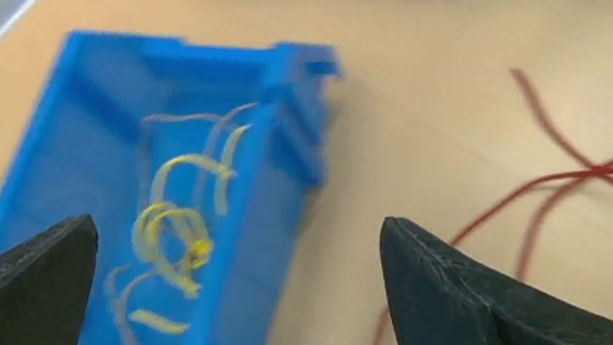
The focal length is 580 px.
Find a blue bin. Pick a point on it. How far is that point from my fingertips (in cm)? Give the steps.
Where the fingertips would meet: at (236, 227), depth ≈ 14.9 cm
Blue bin: at (99, 134), depth ≈ 37.9 cm
Ahead = object depth − fingertip depth = 37.9 − 14.9 = 23.0 cm
Right of the fingertips ≈ -9.9 cm
Down from the fingertips ≈ -3.6 cm
Total distance = √(ahead² + right² + down²) = √(23.0² + (-9.9)² + (-3.6)²) = 25.3 cm
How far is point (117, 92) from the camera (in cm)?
39.1
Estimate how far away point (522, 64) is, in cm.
36.9
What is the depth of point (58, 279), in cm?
12.2
